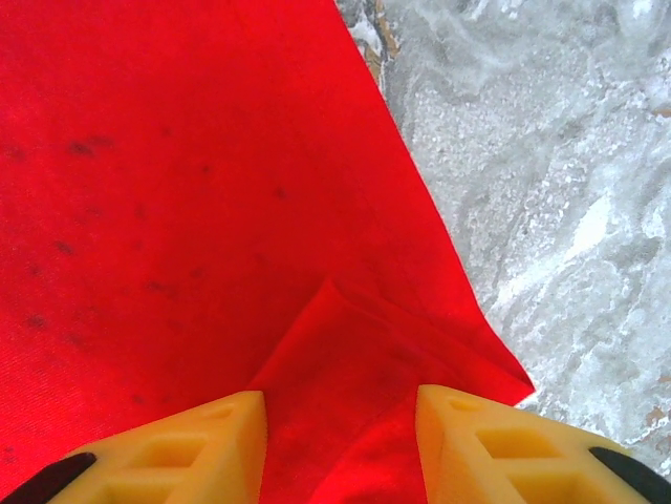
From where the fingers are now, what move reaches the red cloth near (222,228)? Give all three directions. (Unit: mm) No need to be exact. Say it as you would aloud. left by twenty-six millimetres, then up by thirty-eight millimetres, then forward by fourteen millimetres
